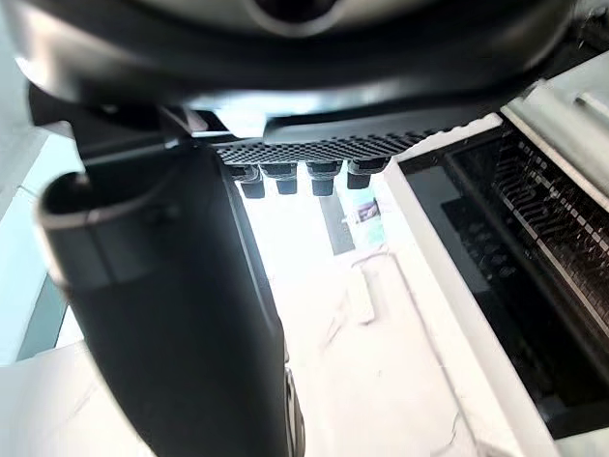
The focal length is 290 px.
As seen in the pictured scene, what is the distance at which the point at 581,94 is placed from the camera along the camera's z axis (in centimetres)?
57.8

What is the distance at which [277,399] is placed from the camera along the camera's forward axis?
0.067 meters

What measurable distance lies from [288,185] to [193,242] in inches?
4.56

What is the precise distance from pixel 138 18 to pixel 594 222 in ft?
2.278

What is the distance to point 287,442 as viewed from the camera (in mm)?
73

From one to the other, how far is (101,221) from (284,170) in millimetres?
106

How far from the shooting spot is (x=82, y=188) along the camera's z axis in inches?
1.81

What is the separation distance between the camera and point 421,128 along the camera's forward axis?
2.26 inches

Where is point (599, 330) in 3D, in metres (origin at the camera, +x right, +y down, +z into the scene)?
(0.441, 0.153, 0.414)

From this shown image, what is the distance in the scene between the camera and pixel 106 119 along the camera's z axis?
4.8 cm

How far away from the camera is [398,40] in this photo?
4.3cm

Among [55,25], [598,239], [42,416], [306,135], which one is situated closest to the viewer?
[55,25]

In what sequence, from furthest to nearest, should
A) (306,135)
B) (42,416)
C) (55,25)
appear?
(42,416) → (306,135) → (55,25)

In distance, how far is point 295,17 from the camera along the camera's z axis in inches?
1.59

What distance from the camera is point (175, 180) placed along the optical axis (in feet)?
0.155

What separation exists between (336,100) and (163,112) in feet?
0.095

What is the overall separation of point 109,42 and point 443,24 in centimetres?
4.7

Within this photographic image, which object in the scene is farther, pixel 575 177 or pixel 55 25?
pixel 575 177

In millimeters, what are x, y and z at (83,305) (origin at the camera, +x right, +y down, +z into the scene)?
(-34, 12, 46)

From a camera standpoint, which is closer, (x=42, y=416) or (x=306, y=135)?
(x=306, y=135)

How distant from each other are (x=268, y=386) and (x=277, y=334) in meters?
0.012

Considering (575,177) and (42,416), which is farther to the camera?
(42,416)

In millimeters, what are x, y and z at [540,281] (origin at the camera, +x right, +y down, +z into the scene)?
(395, 89, 475)
